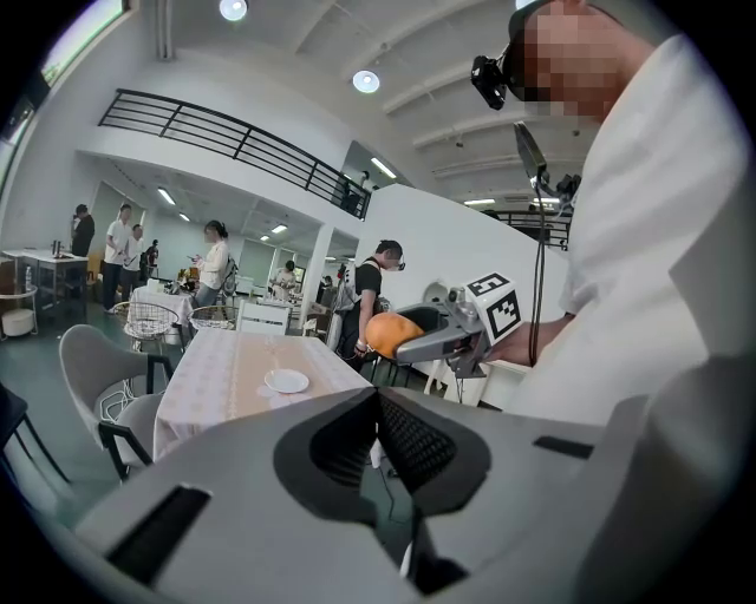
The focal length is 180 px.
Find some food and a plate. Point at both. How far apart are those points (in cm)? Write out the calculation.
Food: at (391, 333), depth ≈ 21.2 cm
Plate: at (287, 380), depth ≈ 50.5 cm
Offset in the image plane ≈ 37.0 cm
Depth offset = 50.5 − 21.2 = 29.3 cm
Straight-line distance = √(offset in the image plane² + depth offset²) = √(37.0² + 29.3²) = 47.2 cm
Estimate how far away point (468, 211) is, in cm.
223.7
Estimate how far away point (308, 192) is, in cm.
273.0
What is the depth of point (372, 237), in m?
3.371
